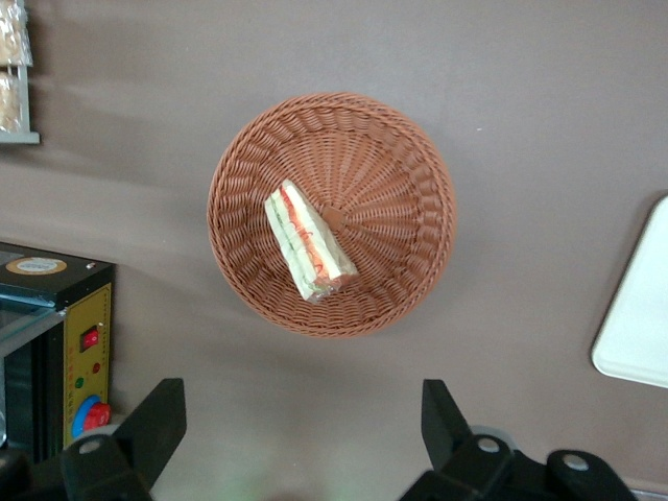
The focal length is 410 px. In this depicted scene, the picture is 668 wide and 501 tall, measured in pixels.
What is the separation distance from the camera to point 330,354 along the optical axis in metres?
0.584

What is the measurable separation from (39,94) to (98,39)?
105mm

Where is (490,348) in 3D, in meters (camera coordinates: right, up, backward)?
(0.218, -0.131, -0.573)

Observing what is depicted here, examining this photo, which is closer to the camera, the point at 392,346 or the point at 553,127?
the point at 553,127

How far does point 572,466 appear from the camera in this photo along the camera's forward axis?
9.4cm

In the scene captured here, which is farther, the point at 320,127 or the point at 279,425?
the point at 279,425

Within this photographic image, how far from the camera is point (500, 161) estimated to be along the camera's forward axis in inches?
19.87

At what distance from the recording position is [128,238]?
547 millimetres

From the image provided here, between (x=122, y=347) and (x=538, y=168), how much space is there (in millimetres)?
623

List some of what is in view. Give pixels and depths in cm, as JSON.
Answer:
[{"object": "basket", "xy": [391, 168], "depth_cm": 49.9}, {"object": "sandwich", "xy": [310, 240], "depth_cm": 44.2}]

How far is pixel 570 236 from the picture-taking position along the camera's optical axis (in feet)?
1.729

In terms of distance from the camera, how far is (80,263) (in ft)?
1.727

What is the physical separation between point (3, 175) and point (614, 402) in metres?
0.905

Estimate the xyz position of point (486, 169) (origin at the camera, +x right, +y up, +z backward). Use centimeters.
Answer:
(18.9, 10.9, -50.8)

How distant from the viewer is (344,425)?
24.23 inches

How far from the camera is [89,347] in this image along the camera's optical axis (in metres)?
0.519

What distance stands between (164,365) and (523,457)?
0.589m

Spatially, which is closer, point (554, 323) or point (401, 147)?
point (401, 147)
